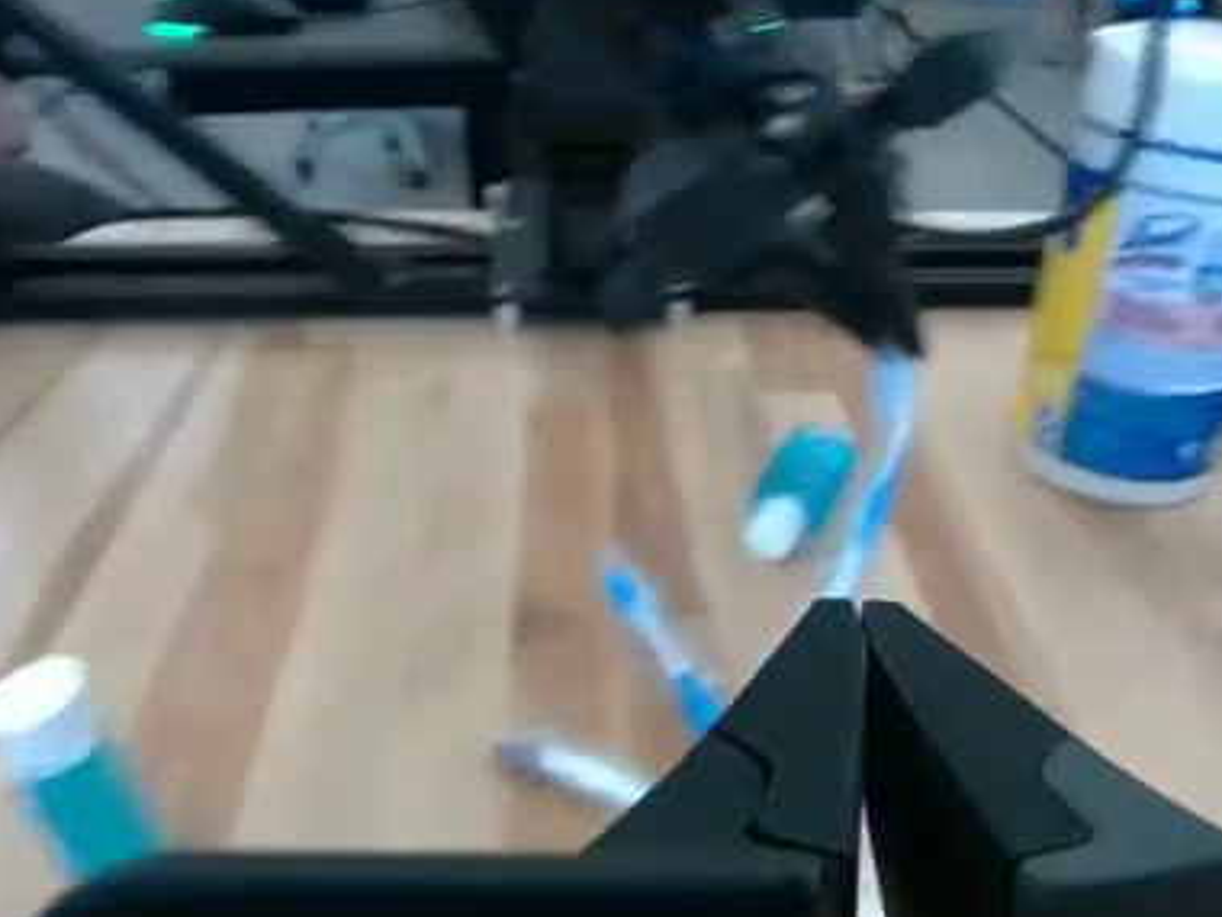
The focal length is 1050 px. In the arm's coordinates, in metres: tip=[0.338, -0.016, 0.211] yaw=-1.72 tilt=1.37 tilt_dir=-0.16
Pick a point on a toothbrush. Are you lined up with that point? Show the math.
Toothbrush: at (625, 590)
Going straight down, the gripper lands: below the picture
Offset right in the picture ~ -0.056 m
Offset up in the picture ~ 0.266 m
Picture right, in the arm's axes = (cos(yaw), sin(yaw)) = (cos(-1.72), sin(-1.72)) = (-0.149, -0.989)
Picture up, in the arm's axes = (-sin(yaw), cos(yaw)) = (0.989, -0.149)
Move = offset right * picture right + offset up * picture up = -0.056 * (-0.149, -0.989) + 0.266 * (0.989, -0.149) = (0.271, 0.016) m
Goal = tip + move = (0.338, -0.016) + (0.271, 0.016) = (0.609, 0.000) m
Distance to move = sqrt(0.271**2 + 0.016**2) = 0.271 m
Lined up (within 0.02 m)? 0.271 >= 0.02, so no
